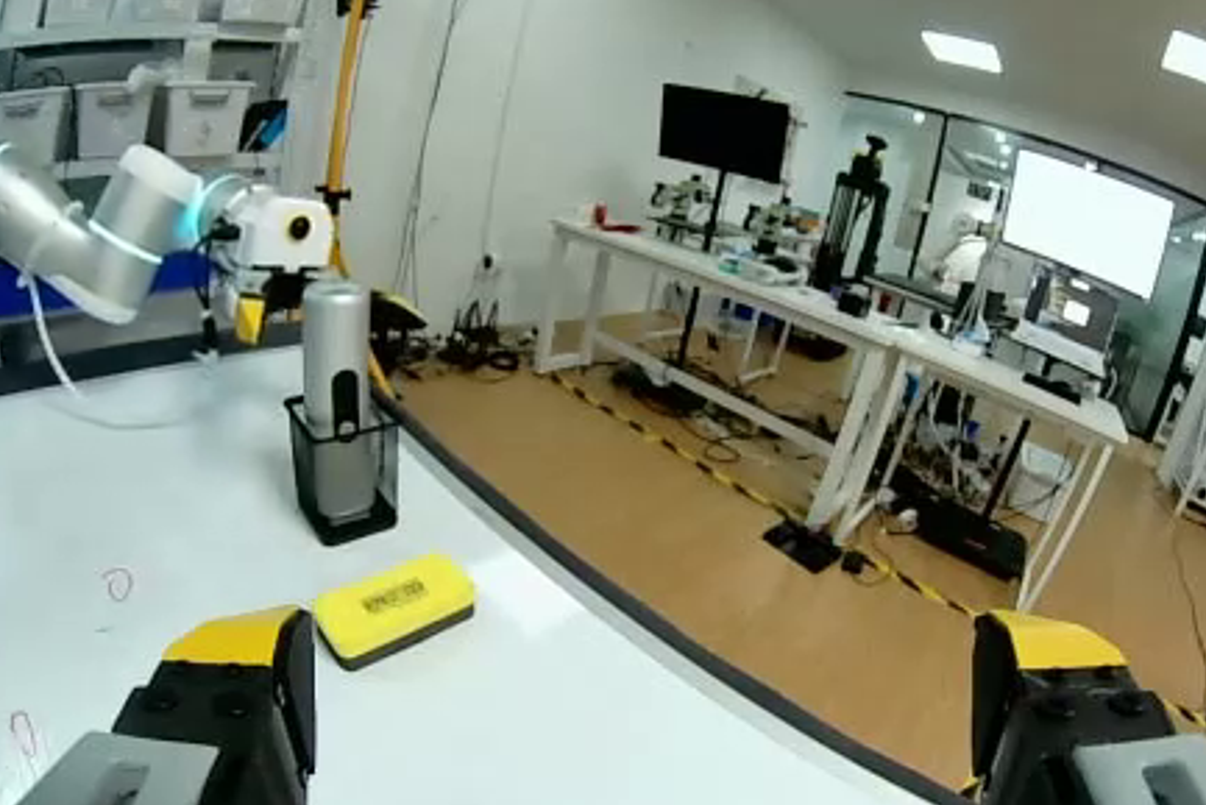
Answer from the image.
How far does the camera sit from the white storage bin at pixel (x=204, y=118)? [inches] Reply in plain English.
Estimated at 48.5 inches.

